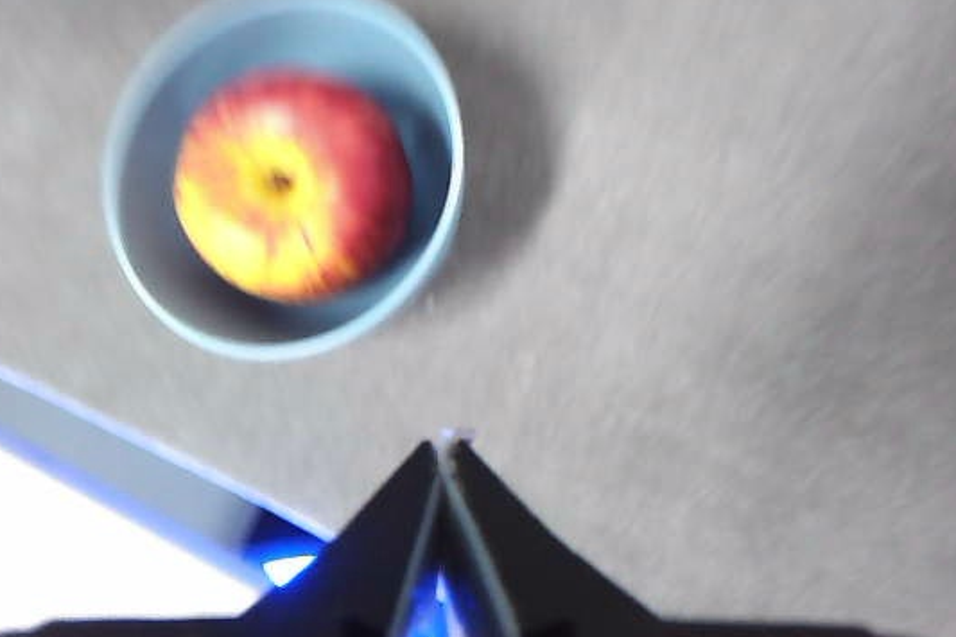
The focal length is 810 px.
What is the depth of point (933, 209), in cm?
26.0
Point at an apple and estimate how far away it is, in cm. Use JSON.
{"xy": [291, 180], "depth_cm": 25.7}
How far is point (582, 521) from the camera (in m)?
0.273
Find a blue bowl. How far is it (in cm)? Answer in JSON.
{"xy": [318, 24], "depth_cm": 27.6}
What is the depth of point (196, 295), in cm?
27.6
